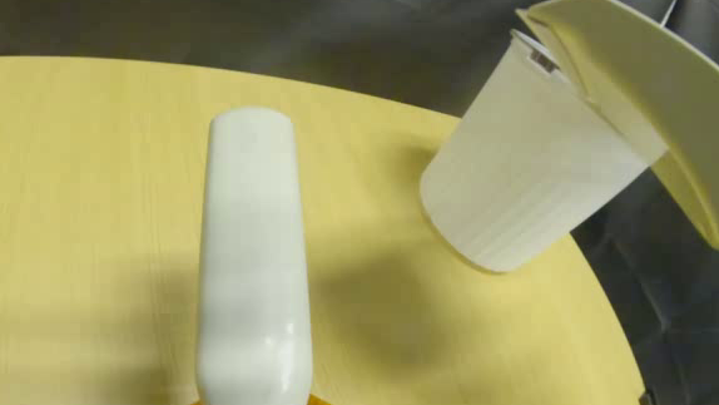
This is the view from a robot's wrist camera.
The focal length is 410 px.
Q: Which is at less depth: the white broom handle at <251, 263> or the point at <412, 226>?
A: The white broom handle at <251, 263>, it seems.
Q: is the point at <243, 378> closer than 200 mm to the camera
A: yes
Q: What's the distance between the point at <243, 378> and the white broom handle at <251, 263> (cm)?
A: Roughly 3.8 cm in a straight line.
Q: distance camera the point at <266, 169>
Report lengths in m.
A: Its depth is about 0.138 m.
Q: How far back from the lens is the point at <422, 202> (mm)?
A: Estimated at 454 mm.
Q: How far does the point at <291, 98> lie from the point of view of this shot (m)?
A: I'd estimate 0.513 m.
